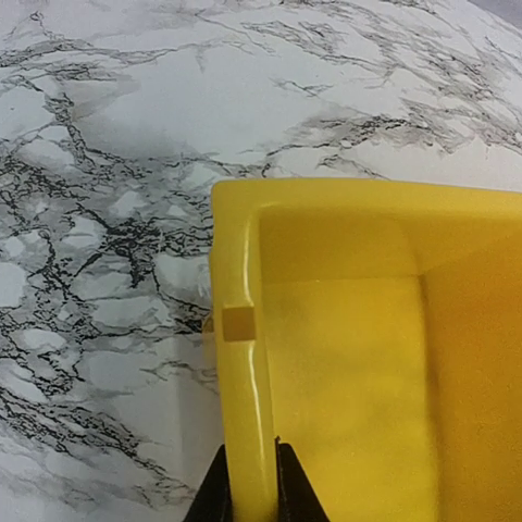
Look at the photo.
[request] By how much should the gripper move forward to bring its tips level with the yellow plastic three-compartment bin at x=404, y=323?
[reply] 7.4 cm
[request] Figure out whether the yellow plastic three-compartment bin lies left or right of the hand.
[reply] right
